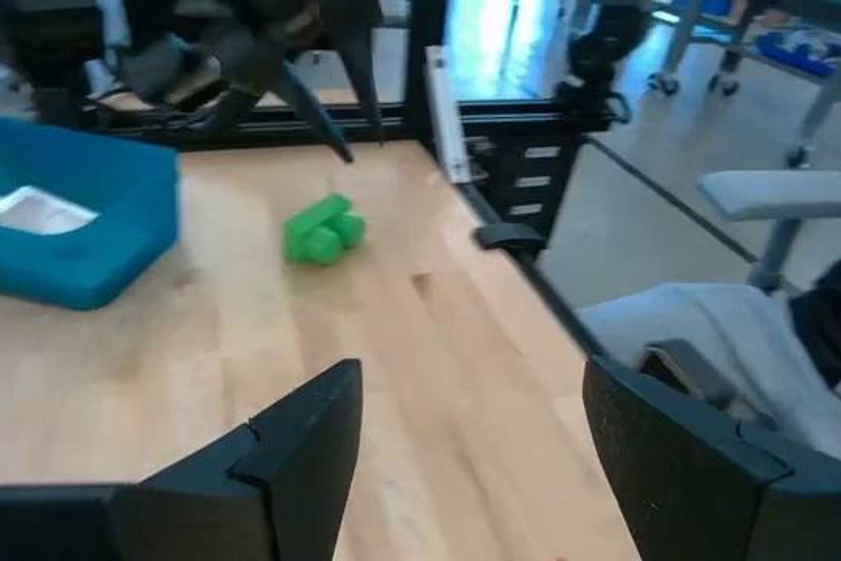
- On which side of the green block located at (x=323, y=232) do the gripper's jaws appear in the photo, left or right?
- right
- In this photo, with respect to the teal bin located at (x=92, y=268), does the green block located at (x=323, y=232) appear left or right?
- right
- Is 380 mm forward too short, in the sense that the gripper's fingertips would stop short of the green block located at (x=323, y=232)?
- no
